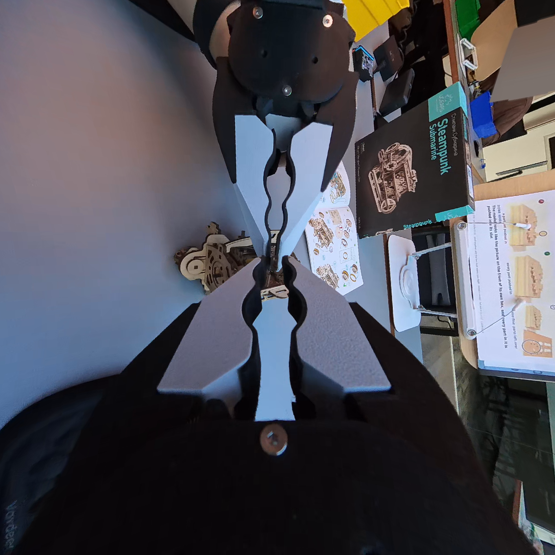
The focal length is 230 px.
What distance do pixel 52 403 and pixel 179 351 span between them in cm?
15.1

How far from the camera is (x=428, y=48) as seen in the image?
73.34 inches

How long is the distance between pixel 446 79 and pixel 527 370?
2417 mm

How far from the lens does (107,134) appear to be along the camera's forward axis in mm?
195

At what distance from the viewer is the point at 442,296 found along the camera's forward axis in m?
1.303

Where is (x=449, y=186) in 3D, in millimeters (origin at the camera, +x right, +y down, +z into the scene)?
(248, -131, 336)

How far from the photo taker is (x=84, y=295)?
0.584 feet

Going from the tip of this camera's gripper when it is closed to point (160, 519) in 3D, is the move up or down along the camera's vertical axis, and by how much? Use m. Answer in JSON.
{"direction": "down", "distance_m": 0.055}

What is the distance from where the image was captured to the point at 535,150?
3.224 metres

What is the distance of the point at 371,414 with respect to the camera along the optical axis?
5.8cm

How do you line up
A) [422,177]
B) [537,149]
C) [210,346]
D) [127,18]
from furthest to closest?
1. [537,149]
2. [422,177]
3. [127,18]
4. [210,346]

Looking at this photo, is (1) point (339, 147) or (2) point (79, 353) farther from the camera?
(2) point (79, 353)

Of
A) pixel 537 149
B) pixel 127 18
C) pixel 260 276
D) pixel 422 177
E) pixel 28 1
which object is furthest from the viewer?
pixel 537 149

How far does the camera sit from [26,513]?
0.138m

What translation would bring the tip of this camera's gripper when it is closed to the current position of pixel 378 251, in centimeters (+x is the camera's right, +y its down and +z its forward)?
(22.1, -4.2, 35.2)

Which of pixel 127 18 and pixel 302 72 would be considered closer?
pixel 302 72

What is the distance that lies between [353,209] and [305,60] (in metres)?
0.340

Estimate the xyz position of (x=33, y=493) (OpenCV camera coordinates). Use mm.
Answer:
(-148, 131, 141)

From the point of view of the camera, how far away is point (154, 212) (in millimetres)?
215

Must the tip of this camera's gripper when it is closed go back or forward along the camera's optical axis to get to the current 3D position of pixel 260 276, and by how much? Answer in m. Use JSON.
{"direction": "back", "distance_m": 0.032}

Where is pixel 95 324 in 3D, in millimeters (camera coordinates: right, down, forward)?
(-141, 36, 181)

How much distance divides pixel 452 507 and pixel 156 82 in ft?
1.078

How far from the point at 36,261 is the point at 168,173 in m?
0.127

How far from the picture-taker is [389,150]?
41.0 cm

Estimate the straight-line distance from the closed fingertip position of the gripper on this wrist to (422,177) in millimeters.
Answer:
343

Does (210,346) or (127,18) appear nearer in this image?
(210,346)

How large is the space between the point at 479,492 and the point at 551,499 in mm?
5758
